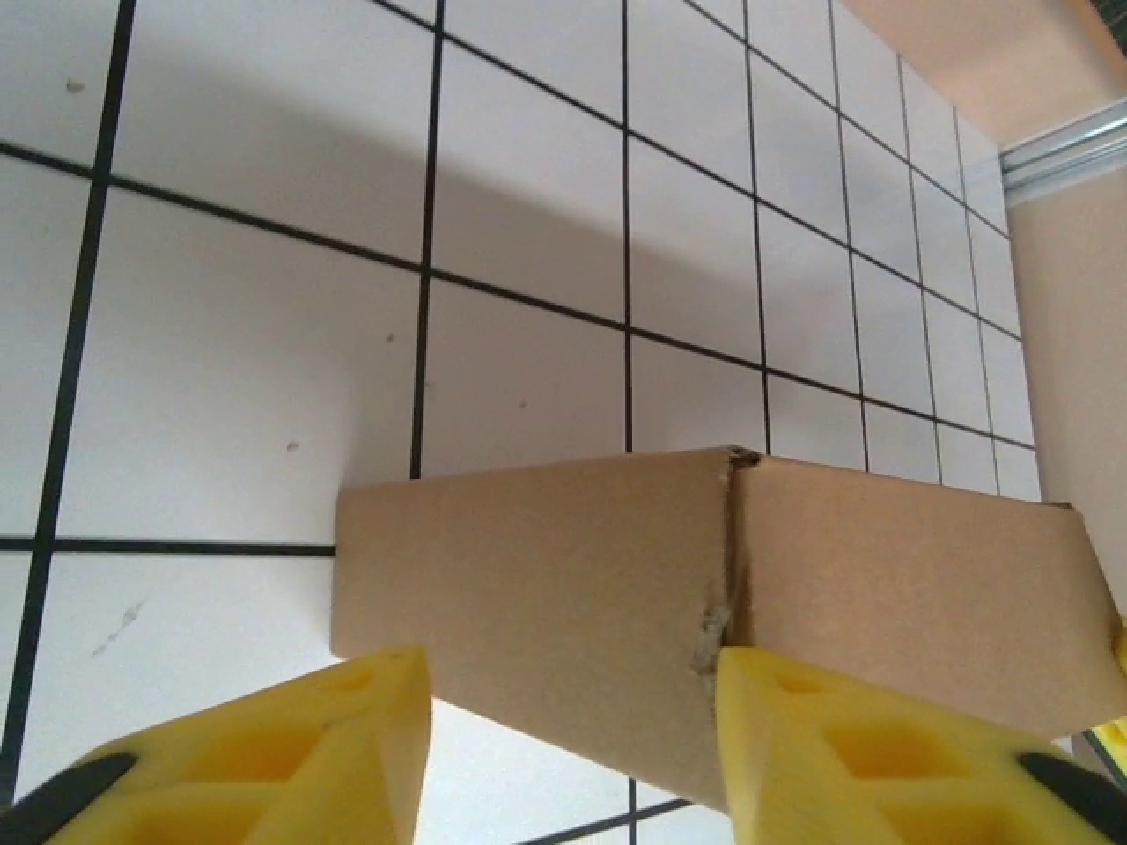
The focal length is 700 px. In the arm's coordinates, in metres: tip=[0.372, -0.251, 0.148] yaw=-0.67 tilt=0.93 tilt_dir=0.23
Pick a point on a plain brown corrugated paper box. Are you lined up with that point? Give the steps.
Plain brown corrugated paper box: at (553, 588)
Going straight down, the gripper lands at: (255, 626)
Error right in the picture ≈ 0.021 m
Error up in the picture ≈ 0.012 m
Picture right, in the arm's axes = (cos(yaw), sin(yaw)) = (cos(-0.67), sin(-0.67)) = (0.784, -0.621)
Picture up, in the arm's axes = (-sin(yaw), cos(yaw)) = (0.621, 0.784)
Move = error right · picture right + error up · picture up = 0.021 · (0.784, -0.621) + 0.012 · (0.621, 0.784) = (0.024, -0.004) m
New position = tip + move = (0.372, -0.251) + (0.024, -0.004) = (0.396, -0.255) m
Distance to move = √(0.024² + (-0.004)²) = 0.024 m
Lined up (within 0.02 m)? 0.024 ≥ 0.02, so no
